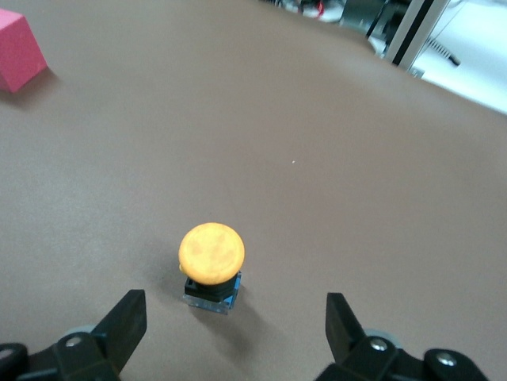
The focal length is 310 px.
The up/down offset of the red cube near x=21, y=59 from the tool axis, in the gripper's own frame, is 19.3cm up.
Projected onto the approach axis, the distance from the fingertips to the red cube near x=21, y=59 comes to 18.4cm.
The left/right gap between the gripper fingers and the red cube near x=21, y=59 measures 24.5cm to the left.
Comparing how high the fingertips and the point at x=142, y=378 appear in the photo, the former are higher.
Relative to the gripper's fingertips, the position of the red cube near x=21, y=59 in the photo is higher.
